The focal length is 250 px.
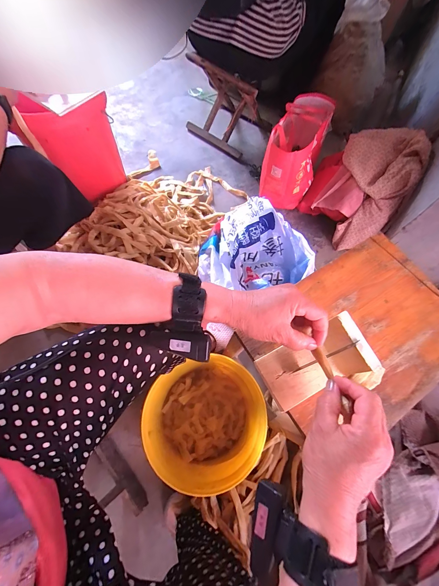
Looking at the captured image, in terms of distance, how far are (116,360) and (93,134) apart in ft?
2.484

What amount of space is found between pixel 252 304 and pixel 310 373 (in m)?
0.151

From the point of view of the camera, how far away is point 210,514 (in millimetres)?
537

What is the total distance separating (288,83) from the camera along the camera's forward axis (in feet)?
3.510

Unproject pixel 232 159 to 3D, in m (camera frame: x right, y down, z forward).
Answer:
(0.057, -0.574, 1.055)

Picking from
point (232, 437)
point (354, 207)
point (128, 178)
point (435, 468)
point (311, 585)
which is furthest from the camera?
point (128, 178)

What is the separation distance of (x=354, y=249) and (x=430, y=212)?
16.39 inches

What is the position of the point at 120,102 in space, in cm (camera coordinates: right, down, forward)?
(-47.1, -90.8, 117.2)

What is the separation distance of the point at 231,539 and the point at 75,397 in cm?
47.0

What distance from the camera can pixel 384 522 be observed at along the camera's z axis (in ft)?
1.410

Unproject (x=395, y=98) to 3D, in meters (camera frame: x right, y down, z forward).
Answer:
(0.838, -0.923, 1.169)

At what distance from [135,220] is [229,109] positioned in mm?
772

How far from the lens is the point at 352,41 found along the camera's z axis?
0.955 meters

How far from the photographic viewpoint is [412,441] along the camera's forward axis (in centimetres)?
50.8

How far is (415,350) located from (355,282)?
134mm

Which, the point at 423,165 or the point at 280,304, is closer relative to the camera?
the point at 280,304

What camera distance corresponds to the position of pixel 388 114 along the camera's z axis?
3.868 ft

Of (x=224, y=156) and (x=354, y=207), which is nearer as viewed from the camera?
(x=354, y=207)

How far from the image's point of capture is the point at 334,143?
3.936 ft

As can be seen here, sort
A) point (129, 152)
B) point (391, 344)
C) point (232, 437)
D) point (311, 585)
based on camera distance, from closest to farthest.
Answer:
point (311, 585) → point (391, 344) → point (232, 437) → point (129, 152)

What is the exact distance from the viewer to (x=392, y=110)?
1.173 metres

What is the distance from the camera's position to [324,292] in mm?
407

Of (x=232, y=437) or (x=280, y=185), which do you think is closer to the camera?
(x=232, y=437)
